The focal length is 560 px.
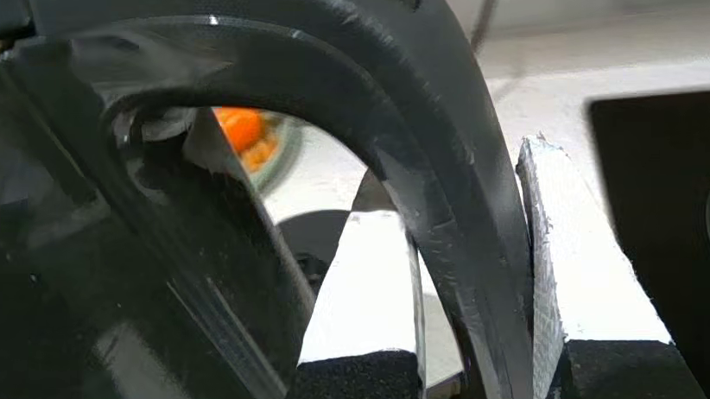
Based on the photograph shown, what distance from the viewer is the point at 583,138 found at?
463mm

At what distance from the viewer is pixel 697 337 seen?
12.40 inches

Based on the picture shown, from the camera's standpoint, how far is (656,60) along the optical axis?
19.12 inches

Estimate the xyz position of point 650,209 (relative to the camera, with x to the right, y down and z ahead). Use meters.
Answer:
(0.218, 0.008, 0.392)

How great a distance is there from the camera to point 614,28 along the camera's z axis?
1.591ft

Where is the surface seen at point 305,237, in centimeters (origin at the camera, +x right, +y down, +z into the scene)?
(-3.8, 3.0, 45.8)

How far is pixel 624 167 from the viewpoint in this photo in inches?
16.85

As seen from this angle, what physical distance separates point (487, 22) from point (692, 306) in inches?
11.82

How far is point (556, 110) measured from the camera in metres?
0.50

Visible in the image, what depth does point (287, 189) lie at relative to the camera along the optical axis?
1.663 feet

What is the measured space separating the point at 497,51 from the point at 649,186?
0.19 m

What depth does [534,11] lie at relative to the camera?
487 millimetres

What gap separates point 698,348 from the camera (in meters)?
0.31

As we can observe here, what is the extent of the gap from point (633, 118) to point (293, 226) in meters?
0.31

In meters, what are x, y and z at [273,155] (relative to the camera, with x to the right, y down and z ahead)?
(-0.072, -0.040, 0.517)
